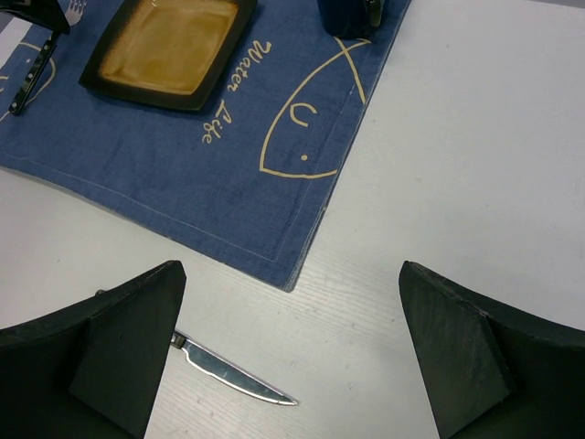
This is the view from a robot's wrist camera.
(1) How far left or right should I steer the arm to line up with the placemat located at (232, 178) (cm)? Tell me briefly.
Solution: Something like 6.3 cm left.
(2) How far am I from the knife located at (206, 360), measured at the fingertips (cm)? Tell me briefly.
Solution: 22.9 cm from the fingertips.
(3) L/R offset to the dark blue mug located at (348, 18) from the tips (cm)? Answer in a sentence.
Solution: That's 6.5 cm right.
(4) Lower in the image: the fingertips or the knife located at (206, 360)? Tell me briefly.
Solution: In the image, the knife located at (206, 360) appears lower than the fingertips.
